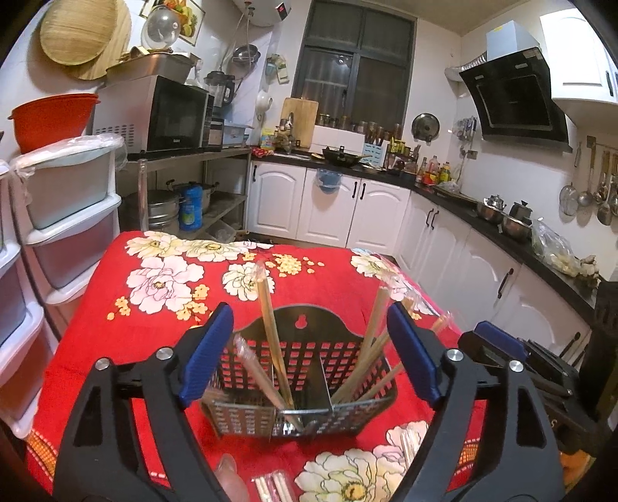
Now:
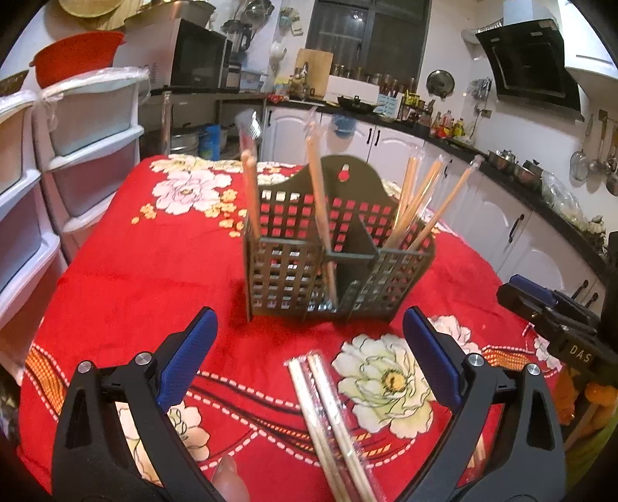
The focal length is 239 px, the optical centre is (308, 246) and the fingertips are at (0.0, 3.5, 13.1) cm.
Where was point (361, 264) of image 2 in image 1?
[317, 414]
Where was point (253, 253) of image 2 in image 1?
[211, 408]
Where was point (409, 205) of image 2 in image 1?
[374, 341]
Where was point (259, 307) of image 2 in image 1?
[227, 432]
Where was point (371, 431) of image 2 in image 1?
out of view
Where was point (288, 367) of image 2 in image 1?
[255, 483]
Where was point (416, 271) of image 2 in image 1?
[376, 408]
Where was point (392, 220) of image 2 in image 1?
[357, 354]
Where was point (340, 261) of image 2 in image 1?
[294, 414]
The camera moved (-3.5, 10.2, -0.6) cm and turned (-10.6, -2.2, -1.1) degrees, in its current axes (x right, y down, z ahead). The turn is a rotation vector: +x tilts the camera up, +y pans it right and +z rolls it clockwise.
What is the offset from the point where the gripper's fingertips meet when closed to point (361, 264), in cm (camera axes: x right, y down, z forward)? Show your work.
Match in image 1: (317, 414)
Lens distortion: too large to triangulate
Depth ≈ 20.8 cm
Right of the camera = (x − centre x) × depth ÷ focal length = (361 − 308) × 20.8 ÷ 239 = 4.6 cm
Down from the camera = (y − centre y) × depth ÷ focal length = (264 − 246) × 20.8 ÷ 239 = 1.6 cm
Offset = (right, down, depth) − fingertips = (4.6, 1.6, 20.8) − (0.0, 3.5, 13.1) = (4.6, -1.9, 7.7) cm
Between the fingers? no
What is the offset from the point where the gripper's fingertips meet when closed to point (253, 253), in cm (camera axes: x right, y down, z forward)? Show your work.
Match in image 1: (211, 408)
Lens distortion: too large to triangulate
Depth ≈ 19.0 cm
Right of the camera = (x − centre x) × depth ÷ focal length = (253 − 308) × 19.0 ÷ 239 = -4.4 cm
Down from the camera = (y − centre y) × depth ÷ focal length = (253 − 246) × 19.0 ÷ 239 = 0.6 cm
Offset = (right, down, depth) − fingertips = (-4.4, 0.6, 19.0) − (0.0, 3.5, 13.1) = (-4.4, -2.9, 5.9) cm
Between the fingers? no
